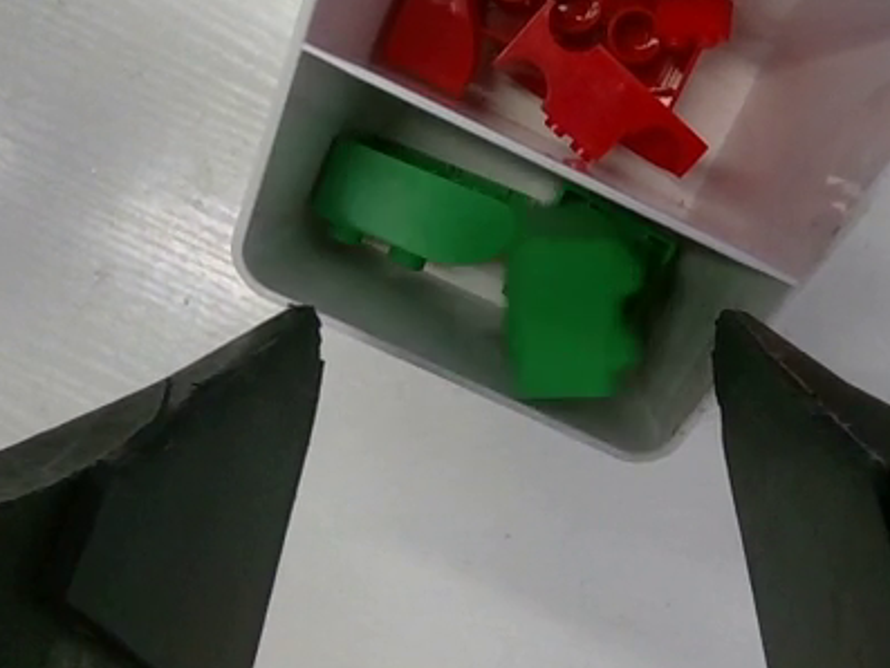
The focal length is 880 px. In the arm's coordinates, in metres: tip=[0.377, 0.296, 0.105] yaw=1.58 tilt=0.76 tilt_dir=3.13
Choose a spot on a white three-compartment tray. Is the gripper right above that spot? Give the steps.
White three-compartment tray: pixel (397, 323)
Spot straight below the gripper: (517, 296)
Gap right in the picture: about -0.025 m
Gap up in the picture: about -0.007 m
Picture right, in the arm's axes = (cos(yaw), sin(yaw)) = (cos(1.58), sin(1.58)) = (-0.009, 1.000)
Picture up, in the arm's axes = (-sin(yaw), cos(yaw)) = (-1.000, -0.009)
Move = gap right * picture right + gap up * picture up = -0.025 * (-0.009, 1.000) + (-0.007) * (-1.000, -0.009) = (0.007, -0.025) m
Target = tip + move = (0.377, 0.296) + (0.007, -0.025) = (0.384, 0.271) m
Distance to move = sqrt(0.007^2 + (-0.025)^2) = 0.026 m
Lined up (within 0.02 m)? 0.026 >= 0.02, so no
